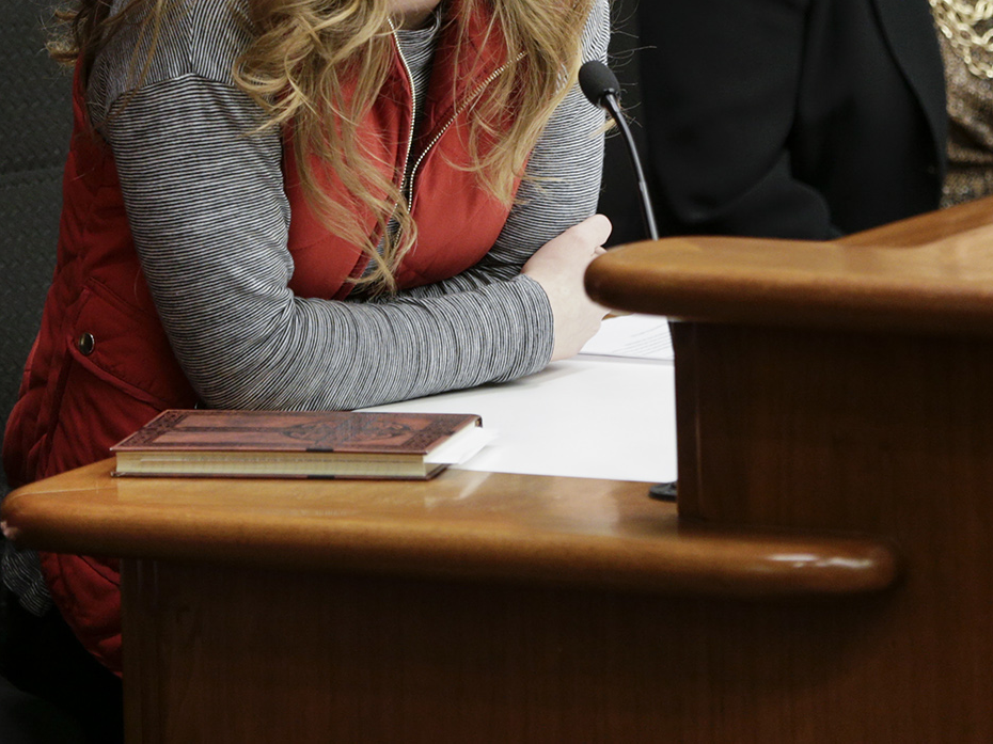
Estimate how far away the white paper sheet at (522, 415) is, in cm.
591.9
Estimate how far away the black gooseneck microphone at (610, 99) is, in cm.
595.2
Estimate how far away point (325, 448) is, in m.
5.801
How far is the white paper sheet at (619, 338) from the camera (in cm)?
611.3
